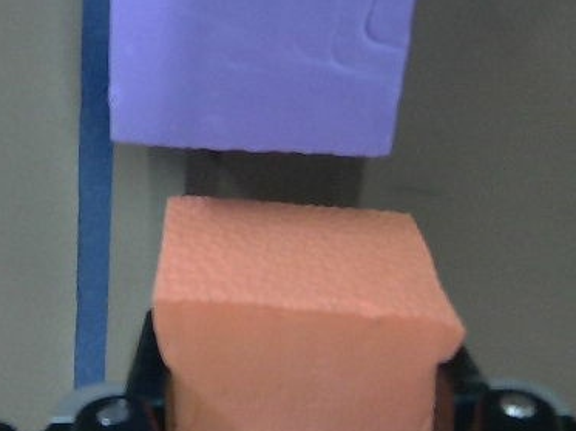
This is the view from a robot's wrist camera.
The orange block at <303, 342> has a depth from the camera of 13.7 centimeters.
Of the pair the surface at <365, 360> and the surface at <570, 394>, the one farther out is the surface at <570, 394>.
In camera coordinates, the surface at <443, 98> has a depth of 21.0 centimeters.
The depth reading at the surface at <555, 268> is 23.0 centimeters.
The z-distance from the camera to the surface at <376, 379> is 14.0 centimeters.
